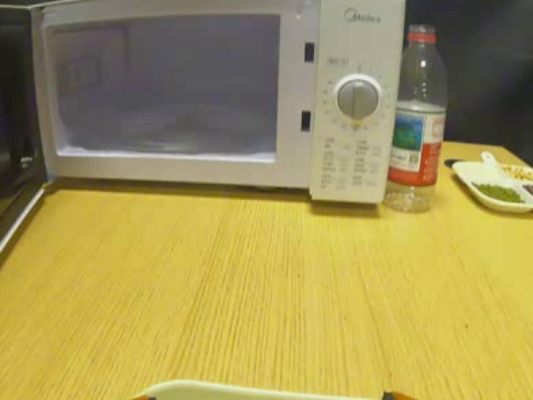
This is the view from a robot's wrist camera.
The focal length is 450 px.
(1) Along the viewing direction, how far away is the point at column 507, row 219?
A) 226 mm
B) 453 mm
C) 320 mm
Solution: B
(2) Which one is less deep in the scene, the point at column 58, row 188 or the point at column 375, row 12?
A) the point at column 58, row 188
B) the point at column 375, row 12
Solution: B
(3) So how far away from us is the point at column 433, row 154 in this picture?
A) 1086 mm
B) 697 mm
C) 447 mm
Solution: C
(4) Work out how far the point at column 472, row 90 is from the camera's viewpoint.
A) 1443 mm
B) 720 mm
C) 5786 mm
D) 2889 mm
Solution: B
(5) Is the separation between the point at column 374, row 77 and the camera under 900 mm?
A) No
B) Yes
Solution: B
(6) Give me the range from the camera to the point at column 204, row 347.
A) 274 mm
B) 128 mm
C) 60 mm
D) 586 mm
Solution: A
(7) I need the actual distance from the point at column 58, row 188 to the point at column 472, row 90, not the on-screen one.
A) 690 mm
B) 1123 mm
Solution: A
